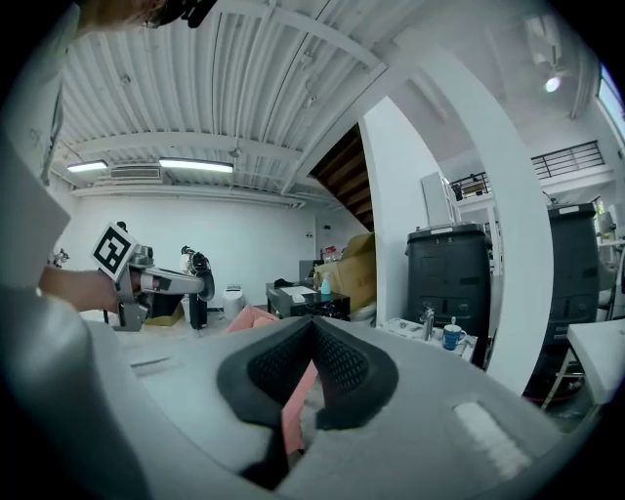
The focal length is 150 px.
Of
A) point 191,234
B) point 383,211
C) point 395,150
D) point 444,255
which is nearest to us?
point 444,255

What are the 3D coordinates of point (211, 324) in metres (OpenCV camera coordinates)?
(-1.696, 1.386, 2.056)

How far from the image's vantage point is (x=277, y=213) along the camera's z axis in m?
3.535

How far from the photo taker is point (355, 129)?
1.544 m

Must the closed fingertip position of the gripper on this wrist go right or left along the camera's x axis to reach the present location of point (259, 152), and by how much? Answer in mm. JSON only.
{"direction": "left", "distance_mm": 743}

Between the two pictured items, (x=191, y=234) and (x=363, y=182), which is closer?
(x=363, y=182)

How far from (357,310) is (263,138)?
2445 millimetres

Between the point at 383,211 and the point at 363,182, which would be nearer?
the point at 383,211

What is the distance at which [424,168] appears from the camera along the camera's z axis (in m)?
1.821

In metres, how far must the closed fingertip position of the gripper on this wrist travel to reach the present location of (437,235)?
1.009

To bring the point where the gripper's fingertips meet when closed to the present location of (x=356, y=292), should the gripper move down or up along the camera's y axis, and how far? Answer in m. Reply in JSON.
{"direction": "down", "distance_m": 0.356}

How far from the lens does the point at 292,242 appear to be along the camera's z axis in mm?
3633

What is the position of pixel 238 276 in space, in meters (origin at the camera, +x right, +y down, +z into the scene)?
(-1.557, 0.718, 2.971)

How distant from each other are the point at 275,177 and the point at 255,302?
270.4 cm

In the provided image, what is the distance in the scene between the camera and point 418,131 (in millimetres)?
2155

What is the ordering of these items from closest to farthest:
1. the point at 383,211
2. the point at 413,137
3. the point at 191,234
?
the point at 383,211, the point at 413,137, the point at 191,234

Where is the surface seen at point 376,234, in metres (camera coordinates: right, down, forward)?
(0.544, -0.074, 1.156)

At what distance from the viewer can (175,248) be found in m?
2.412

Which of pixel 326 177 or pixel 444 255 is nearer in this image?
pixel 444 255

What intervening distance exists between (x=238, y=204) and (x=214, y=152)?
52.00 inches

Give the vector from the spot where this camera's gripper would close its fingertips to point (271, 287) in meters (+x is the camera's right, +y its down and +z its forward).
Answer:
(-0.423, 0.435, 1.467)

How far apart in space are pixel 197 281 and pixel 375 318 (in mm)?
1587

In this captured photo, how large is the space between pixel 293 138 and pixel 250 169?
109.2 cm

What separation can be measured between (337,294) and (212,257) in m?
2.785

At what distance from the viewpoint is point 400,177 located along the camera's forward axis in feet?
4.411

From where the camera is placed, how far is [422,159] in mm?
1852

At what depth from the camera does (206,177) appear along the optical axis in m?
2.573
